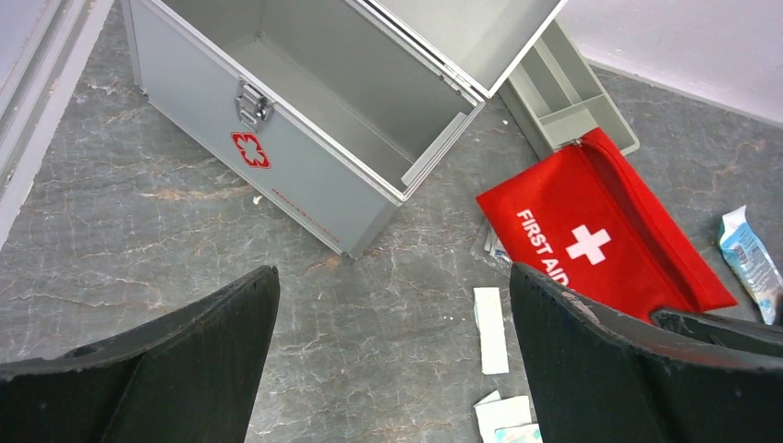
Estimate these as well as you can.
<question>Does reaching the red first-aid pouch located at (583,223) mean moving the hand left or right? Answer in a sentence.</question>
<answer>Relative to the gripper, the red first-aid pouch located at (583,223) is on the right.</answer>
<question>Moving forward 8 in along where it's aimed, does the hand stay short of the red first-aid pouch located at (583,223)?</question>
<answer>No</answer>
